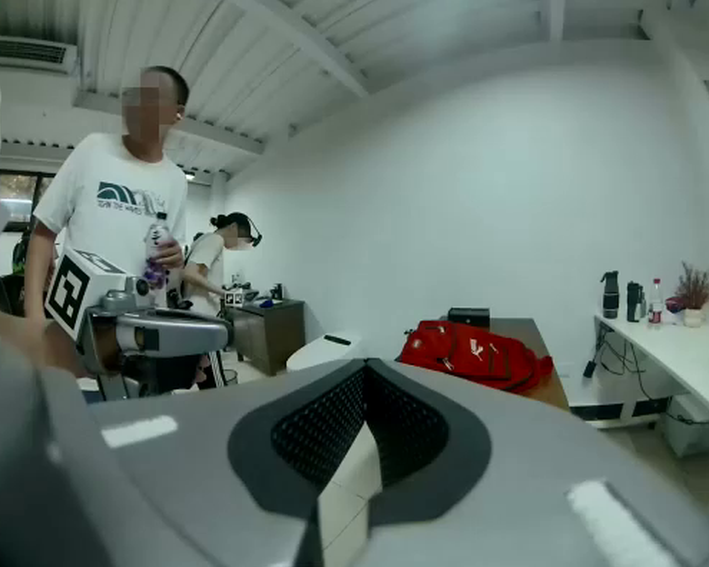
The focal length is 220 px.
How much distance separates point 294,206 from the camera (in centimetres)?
224.1

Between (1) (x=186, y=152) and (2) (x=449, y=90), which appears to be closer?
(2) (x=449, y=90)

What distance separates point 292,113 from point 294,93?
12.55 inches

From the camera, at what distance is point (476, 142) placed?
3.766ft

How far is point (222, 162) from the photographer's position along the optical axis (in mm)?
2869

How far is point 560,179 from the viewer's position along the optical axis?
88.5 cm

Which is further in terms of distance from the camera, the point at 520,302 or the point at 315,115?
the point at 315,115

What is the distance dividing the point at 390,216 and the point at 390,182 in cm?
27.9

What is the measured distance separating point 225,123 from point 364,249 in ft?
7.478

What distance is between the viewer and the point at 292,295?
2.399m

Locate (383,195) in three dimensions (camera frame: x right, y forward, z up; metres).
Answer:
(0.225, 1.617, 0.701)

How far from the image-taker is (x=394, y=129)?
57.97 inches

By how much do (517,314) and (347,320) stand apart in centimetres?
136.2

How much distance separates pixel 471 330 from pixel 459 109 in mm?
1523

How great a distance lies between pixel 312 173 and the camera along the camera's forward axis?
2038mm

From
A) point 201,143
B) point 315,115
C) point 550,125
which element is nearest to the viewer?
point 550,125

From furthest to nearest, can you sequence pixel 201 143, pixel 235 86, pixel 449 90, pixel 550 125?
1. pixel 201 143
2. pixel 235 86
3. pixel 449 90
4. pixel 550 125

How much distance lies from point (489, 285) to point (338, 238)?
4.242ft

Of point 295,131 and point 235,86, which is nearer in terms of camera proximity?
point 235,86

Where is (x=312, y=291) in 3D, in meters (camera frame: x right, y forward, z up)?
(-0.423, 2.197, -0.083)

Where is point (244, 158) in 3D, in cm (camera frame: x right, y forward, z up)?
(-170.9, 277.1, 184.9)

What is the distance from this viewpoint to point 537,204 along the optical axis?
100.0 cm

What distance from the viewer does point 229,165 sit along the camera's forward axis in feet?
9.835
